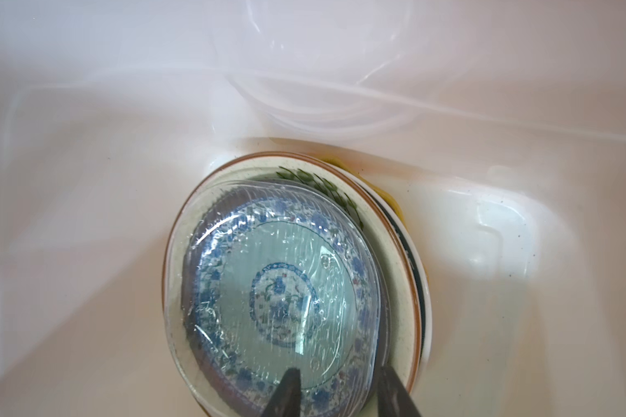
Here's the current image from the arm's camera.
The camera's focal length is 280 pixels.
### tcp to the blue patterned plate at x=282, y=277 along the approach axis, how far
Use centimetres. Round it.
7 centimeters

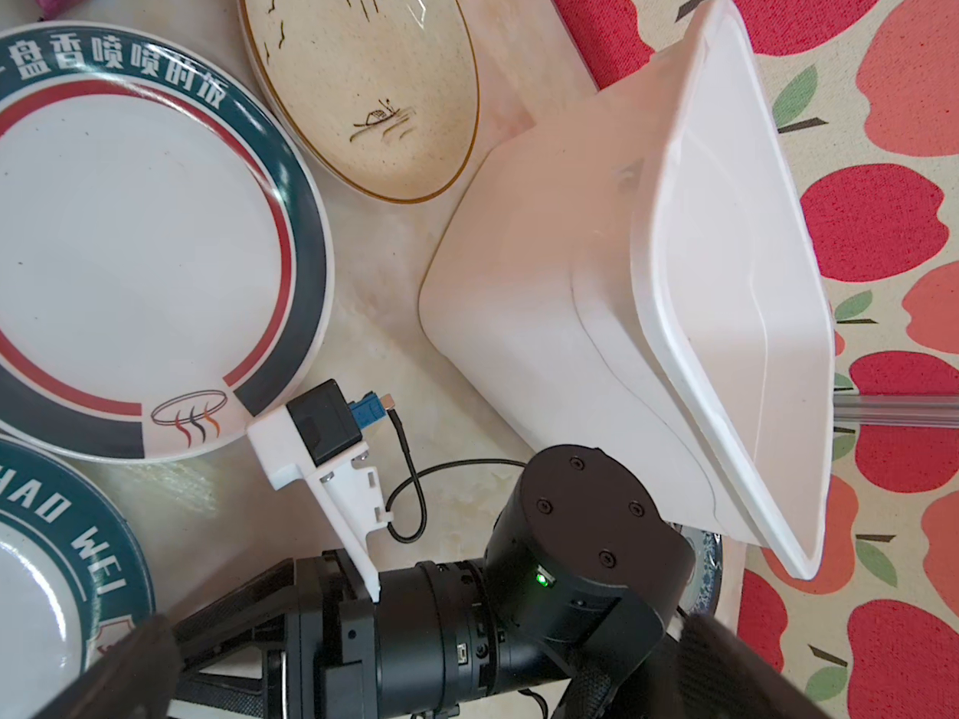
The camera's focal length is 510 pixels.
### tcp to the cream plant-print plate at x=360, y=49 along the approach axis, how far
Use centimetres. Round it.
31 centimeters

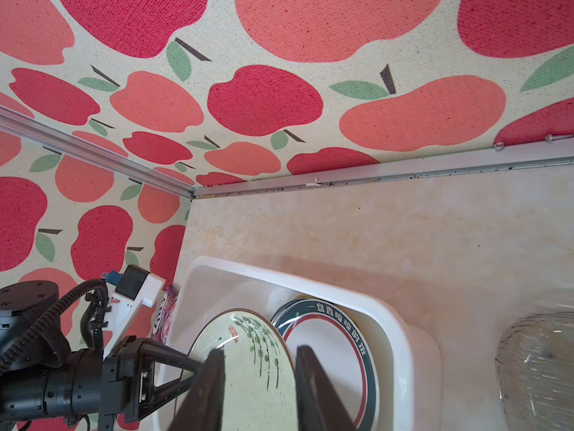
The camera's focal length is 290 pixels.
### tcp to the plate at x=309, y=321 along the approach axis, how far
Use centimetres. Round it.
24 centimeters

